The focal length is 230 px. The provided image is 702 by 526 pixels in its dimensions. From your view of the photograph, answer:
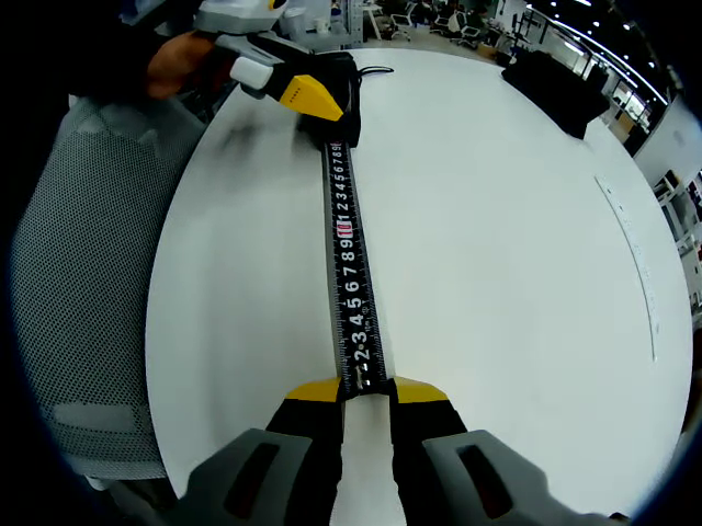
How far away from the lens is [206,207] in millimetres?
178

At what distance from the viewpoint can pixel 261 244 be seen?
0.526 ft

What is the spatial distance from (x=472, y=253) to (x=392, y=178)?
0.088 meters

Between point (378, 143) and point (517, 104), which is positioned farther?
point (517, 104)

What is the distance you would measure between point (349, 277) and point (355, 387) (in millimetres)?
61

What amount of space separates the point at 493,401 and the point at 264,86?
0.923 feet

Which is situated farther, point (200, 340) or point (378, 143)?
point (378, 143)

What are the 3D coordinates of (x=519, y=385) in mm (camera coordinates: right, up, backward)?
(109, -80, -118)

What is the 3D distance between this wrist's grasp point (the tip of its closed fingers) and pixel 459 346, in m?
0.060

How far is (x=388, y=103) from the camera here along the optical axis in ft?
0.762

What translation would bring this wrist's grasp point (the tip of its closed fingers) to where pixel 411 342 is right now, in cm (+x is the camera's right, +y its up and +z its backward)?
(2.7, 1.7, -0.8)

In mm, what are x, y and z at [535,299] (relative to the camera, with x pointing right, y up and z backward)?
(134, -23, -140)

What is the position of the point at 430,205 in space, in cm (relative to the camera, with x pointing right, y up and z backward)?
(5.4, 4.9, -17.0)

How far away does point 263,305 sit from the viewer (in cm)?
14.3

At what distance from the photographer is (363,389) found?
10.8 cm

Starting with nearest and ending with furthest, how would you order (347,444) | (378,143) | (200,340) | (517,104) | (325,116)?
(347,444) → (200,340) → (325,116) → (378,143) → (517,104)

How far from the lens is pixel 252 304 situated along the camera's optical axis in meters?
0.144

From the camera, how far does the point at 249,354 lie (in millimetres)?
131

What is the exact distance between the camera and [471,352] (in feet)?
0.424

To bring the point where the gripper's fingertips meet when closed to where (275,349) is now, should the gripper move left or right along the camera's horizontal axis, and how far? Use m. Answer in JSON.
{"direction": "left", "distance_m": 0.056}

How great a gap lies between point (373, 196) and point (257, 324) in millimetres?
125

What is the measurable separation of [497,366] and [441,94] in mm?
338

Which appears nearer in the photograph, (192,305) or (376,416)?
(376,416)

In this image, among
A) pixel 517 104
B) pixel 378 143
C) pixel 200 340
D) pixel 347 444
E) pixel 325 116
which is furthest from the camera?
pixel 517 104

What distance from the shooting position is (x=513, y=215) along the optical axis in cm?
16.8

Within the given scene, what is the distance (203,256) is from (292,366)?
114mm

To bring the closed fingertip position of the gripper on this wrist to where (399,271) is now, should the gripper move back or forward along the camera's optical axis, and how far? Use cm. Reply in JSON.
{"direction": "forward", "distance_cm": 2.5}
